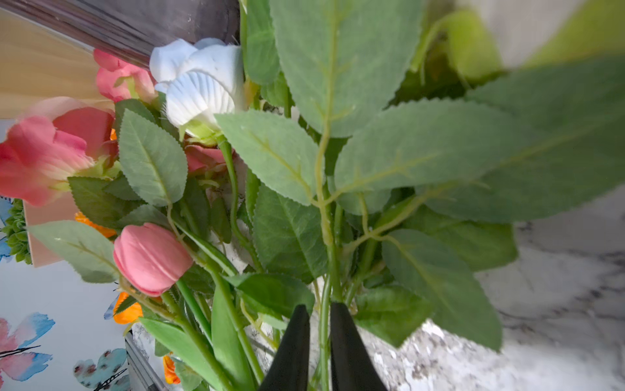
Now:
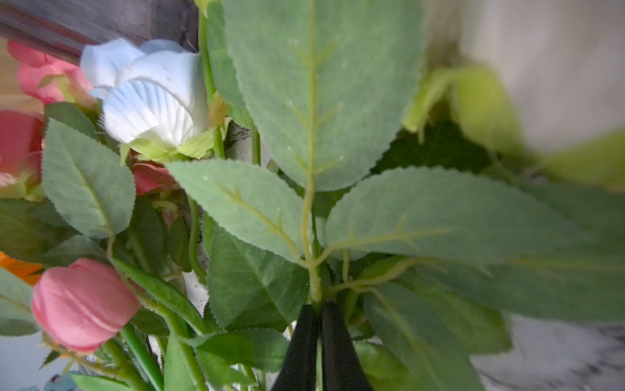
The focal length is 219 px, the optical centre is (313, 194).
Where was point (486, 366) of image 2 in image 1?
[498, 303]
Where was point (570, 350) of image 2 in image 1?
[573, 278]
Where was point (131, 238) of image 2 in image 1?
[184, 208]
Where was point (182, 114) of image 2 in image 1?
[226, 98]
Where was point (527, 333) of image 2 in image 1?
[533, 266]
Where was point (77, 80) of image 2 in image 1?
[141, 80]
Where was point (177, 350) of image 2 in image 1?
[222, 302]
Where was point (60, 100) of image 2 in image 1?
[127, 97]
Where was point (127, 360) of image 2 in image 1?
[181, 309]
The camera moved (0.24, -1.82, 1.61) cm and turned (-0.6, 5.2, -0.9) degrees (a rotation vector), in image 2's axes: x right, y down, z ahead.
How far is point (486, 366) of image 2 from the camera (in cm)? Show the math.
Match in image 1: (498, 303)
Lens distortion: small, but non-square pixels can throw off triangulation
Depth ≈ 8.3 cm
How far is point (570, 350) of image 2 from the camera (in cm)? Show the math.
Match in image 1: (573, 278)
Lens distortion: small, but non-square pixels can throw off triangulation
Depth ≈ 7.0 cm
